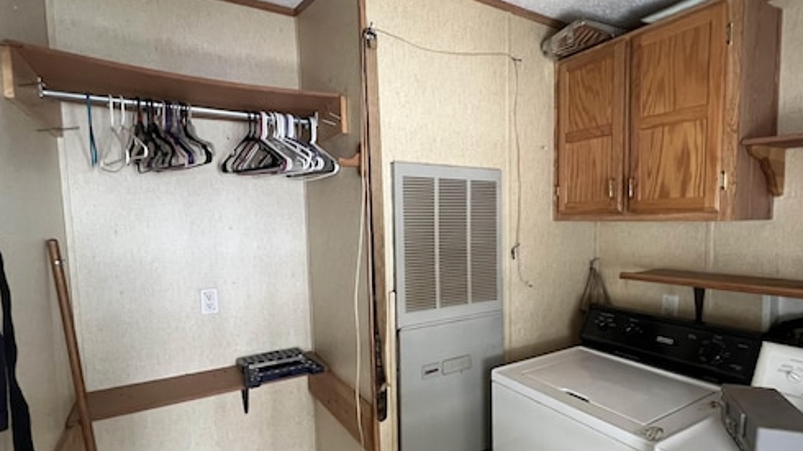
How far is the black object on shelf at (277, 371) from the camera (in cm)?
195.7
